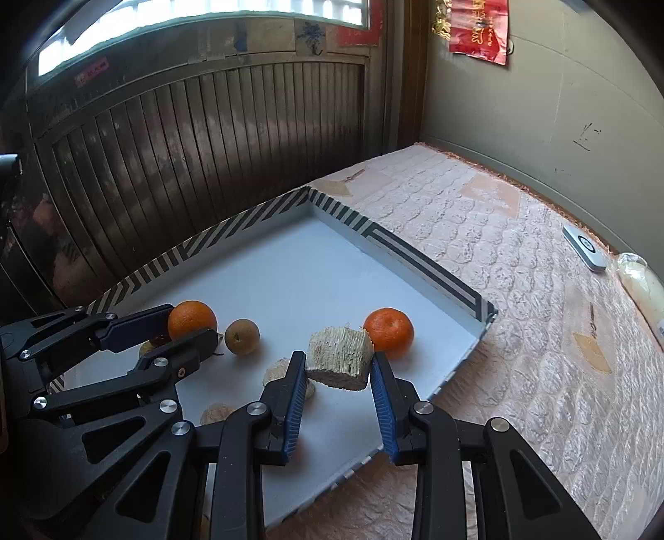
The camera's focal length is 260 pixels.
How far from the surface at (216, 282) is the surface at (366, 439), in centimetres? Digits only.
18.1
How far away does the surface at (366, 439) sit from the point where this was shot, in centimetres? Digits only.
13.5
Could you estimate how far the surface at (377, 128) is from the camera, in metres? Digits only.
0.557
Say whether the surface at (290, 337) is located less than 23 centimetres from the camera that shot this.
yes
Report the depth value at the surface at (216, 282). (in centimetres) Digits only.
21.8
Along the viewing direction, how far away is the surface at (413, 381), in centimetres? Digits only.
15.8
